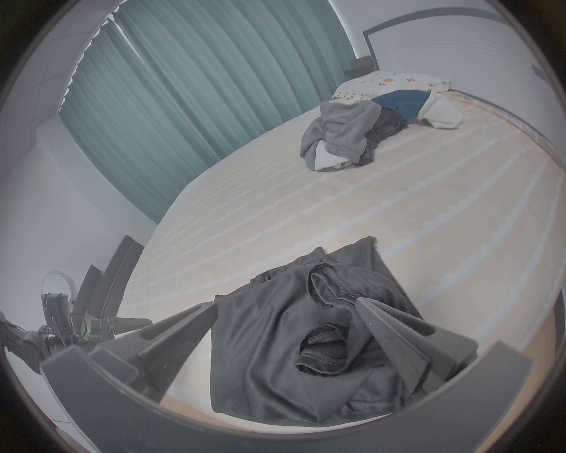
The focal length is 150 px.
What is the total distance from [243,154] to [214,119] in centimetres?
73.0

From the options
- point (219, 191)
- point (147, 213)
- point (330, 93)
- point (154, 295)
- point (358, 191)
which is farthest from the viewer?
point (147, 213)

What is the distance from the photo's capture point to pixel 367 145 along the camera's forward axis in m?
0.297

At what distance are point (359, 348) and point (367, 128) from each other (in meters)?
0.425

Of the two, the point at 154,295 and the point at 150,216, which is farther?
the point at 150,216

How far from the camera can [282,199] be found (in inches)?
15.00

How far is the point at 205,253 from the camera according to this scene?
0.399 meters

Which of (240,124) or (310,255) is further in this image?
(240,124)

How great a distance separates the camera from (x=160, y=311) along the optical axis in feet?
1.128

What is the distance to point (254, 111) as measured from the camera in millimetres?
1210

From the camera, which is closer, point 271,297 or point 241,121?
point 271,297

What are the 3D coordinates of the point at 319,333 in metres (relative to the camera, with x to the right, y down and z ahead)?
(0.043, 0.123, 0.153)

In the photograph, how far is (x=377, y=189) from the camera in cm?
25.8

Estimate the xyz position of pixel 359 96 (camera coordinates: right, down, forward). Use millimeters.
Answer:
(441, -747, 655)

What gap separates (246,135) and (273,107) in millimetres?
379

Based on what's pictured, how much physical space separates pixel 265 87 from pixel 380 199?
4.842ft

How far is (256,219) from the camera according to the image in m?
0.383

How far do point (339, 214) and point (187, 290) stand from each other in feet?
1.327

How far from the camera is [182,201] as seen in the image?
100.2 cm

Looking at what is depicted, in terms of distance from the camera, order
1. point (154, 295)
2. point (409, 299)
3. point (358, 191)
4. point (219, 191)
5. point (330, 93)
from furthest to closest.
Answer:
1. point (330, 93)
2. point (219, 191)
3. point (154, 295)
4. point (358, 191)
5. point (409, 299)

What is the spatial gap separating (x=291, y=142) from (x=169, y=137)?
1504mm

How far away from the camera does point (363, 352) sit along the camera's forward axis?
0.119m

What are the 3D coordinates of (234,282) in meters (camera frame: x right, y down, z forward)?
(-0.095, 0.110, 0.286)
